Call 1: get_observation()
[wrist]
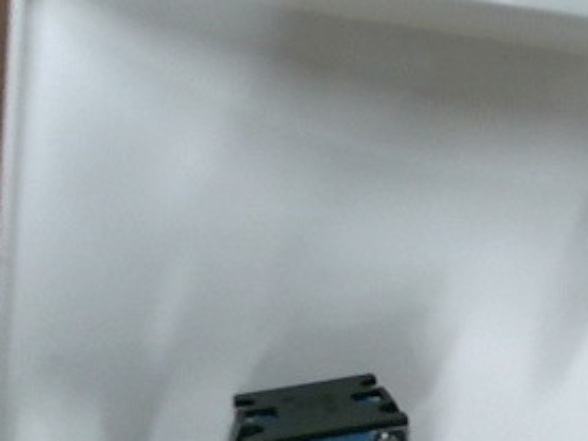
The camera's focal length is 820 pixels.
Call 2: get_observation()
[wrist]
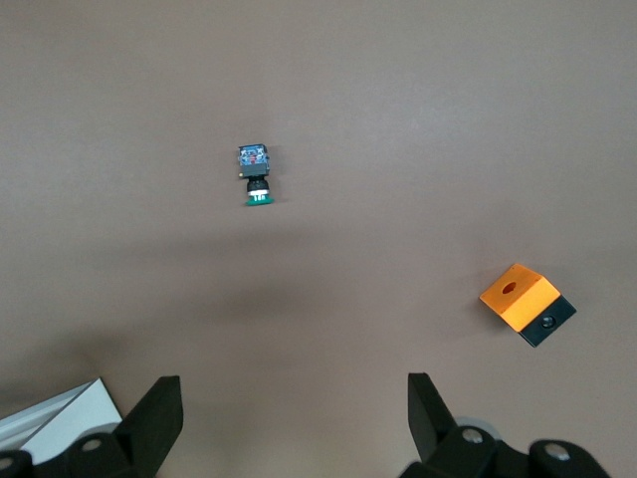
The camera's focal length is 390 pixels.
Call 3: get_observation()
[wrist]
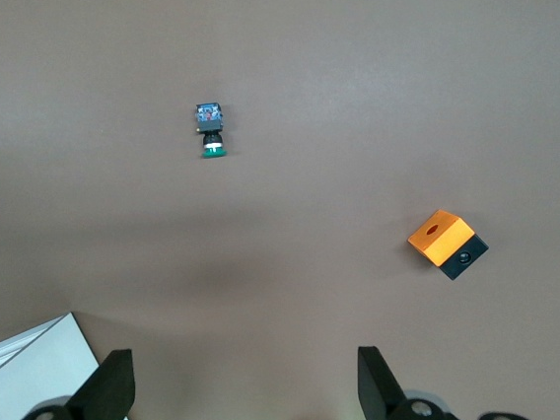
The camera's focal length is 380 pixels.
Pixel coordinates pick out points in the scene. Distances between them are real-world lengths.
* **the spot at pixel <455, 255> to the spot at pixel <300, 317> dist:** 26.9 cm
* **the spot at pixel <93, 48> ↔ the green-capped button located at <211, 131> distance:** 22.3 cm
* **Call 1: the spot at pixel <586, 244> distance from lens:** 20.2 cm
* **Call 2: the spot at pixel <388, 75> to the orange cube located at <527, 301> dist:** 33.9 cm
